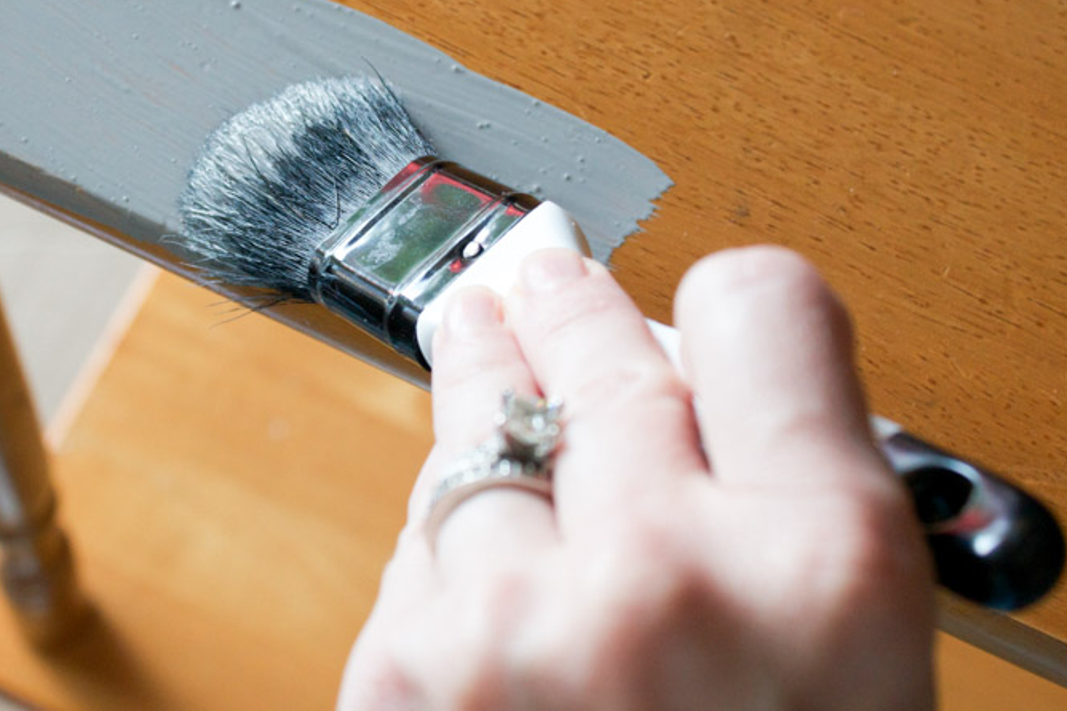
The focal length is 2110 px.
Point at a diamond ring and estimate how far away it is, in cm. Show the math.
Position in the image: (502, 457)
Opposite edges: (425, 524), (559, 408)
Apparent size = √((559 - 425)² + (524 - 408)²) = 177 px
Physical size ≈ 2.9 cm
Distance = focal length · physical size / apparent size = 2110 · 2.9 / 177 = 34.6 cm
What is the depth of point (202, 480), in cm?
78.1
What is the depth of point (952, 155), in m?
0.416
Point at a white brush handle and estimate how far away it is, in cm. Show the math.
Position in the image: (938, 481)
Opposite edges: (487, 251), (1058, 572)
Apparent size = √((1058 - 487)² + (572 - 251)²) = 655 px
Physical size ≈ 10.3 cm
Distance = focal length · physical size / apparent size = 2110 · 10.3 / 655 = 33.2 cm
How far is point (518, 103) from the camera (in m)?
0.419
